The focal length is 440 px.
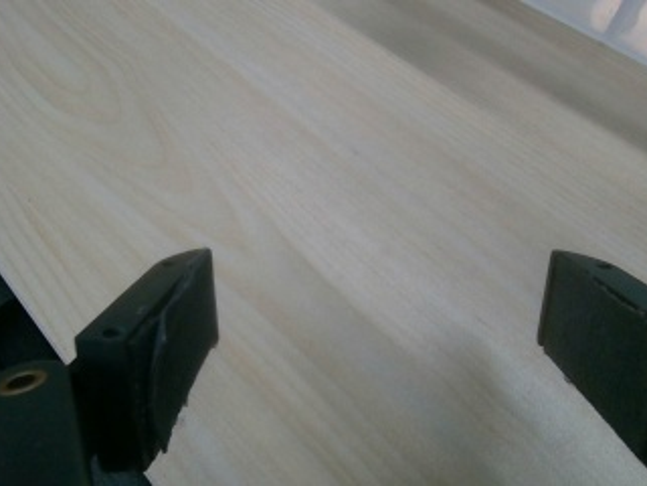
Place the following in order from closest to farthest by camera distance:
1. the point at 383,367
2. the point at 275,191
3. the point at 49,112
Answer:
the point at 383,367, the point at 275,191, the point at 49,112

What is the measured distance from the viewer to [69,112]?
174mm

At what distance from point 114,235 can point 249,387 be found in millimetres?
71

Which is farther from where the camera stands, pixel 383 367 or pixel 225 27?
pixel 225 27

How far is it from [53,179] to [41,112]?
3.4 cm

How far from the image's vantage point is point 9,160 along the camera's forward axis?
167 millimetres

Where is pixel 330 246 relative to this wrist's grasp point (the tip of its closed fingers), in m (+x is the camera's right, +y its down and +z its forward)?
(-0.010, -0.008, 0.030)

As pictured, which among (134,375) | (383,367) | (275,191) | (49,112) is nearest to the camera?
(134,375)

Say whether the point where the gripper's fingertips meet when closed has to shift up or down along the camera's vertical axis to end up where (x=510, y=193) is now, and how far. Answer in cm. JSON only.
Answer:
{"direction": "up", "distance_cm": 2.5}

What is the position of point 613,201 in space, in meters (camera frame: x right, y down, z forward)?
(0.096, -0.014, 0.141)

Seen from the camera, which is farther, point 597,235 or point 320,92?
point 320,92

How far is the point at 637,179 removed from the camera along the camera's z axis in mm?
143

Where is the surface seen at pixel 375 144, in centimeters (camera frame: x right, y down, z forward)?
(1.9, -3.5, 15.7)

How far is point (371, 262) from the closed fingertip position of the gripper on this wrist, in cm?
2.8

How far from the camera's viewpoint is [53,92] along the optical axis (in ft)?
0.588

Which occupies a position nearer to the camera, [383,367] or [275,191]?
[383,367]

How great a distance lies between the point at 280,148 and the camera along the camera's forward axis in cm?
15.9

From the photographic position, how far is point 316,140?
15.9 cm

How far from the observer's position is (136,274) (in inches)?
5.68

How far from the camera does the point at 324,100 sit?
166 mm

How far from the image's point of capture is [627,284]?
0.253ft

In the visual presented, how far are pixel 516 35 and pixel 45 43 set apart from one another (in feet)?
0.648

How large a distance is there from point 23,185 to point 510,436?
0.182 m

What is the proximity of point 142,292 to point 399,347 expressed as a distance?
77 mm

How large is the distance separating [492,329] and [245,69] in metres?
0.133

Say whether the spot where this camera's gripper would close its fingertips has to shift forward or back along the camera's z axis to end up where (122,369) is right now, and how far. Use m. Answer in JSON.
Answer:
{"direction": "back", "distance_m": 0.048}

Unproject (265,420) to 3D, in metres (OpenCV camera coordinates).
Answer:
(-0.016, 0.050, 0.123)
